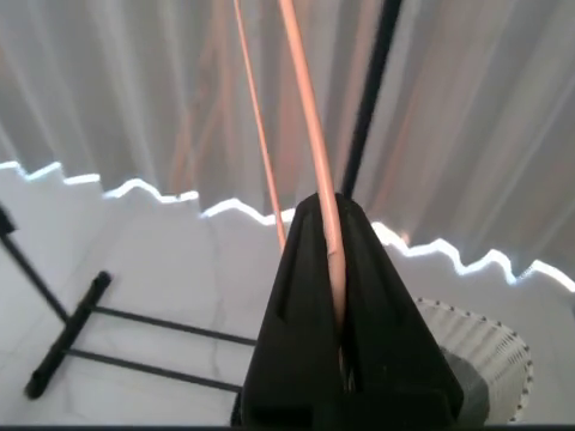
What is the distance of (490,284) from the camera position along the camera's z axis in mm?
1386

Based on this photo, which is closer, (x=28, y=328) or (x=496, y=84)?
(x=496, y=84)

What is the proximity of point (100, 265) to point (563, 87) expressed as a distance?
1.473 m

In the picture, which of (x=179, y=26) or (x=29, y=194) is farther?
(x=29, y=194)

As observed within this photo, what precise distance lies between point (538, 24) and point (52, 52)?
1313 mm

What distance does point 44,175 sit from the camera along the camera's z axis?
1589mm

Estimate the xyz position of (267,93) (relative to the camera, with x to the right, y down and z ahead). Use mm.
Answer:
(-58, -348, 1108)

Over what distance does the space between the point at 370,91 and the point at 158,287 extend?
41.92 inches

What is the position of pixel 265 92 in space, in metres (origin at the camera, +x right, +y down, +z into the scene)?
(-0.064, -0.350, 1.103)

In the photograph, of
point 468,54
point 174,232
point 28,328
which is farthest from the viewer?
point 174,232

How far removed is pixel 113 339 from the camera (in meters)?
1.160

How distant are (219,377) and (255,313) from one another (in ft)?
0.745

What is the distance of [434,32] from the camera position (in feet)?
2.970

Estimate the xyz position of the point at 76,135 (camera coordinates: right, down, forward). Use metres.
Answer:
(-0.789, -0.297, 1.441)

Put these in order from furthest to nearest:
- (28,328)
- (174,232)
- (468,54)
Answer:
(174,232)
(28,328)
(468,54)

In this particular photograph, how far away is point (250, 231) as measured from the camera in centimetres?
147.2

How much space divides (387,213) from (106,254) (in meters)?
1.003

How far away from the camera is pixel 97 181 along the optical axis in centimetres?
158.6

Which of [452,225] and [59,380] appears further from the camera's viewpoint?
[452,225]

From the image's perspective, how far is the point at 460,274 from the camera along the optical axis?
1407 mm

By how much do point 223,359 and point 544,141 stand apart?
1106 millimetres

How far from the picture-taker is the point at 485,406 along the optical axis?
819mm

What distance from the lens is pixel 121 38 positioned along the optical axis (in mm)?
1088
